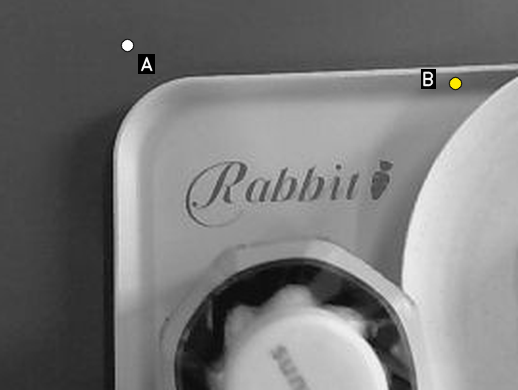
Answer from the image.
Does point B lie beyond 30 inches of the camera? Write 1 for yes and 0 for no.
0
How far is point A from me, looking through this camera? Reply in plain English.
Approximately 15.3 inches.
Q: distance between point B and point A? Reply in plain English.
Estimated: 5.6 inches.
